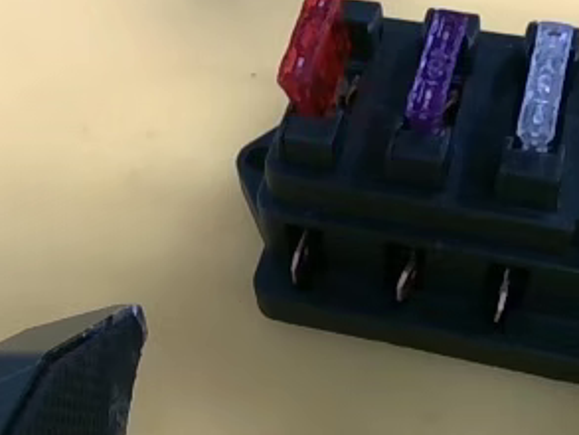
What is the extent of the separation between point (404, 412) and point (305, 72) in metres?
0.054

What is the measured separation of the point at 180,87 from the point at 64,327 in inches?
3.33

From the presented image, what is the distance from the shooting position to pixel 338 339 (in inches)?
5.06

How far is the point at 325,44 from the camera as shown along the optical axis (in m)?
0.110

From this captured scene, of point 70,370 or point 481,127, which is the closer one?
point 70,370

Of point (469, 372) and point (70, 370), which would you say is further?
point (469, 372)

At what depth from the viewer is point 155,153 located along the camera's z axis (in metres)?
0.155

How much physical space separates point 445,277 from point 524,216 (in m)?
0.018

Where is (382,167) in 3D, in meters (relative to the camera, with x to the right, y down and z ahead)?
(0.013, -0.007, 0.109)

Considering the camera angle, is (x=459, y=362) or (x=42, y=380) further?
(x=459, y=362)

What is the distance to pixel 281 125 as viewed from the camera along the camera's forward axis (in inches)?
4.41

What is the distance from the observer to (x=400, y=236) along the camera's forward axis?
4.31 inches

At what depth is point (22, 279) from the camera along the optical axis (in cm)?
14.2

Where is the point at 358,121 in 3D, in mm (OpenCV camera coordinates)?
(10, -14, 114)

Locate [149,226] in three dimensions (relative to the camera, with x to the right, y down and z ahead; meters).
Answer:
(-0.025, 0.002, 0.146)

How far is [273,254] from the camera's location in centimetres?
12.4

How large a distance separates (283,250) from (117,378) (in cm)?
3.8

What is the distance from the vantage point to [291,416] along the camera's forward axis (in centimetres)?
12.2

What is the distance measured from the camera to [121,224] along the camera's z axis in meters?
0.147

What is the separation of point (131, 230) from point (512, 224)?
73 mm
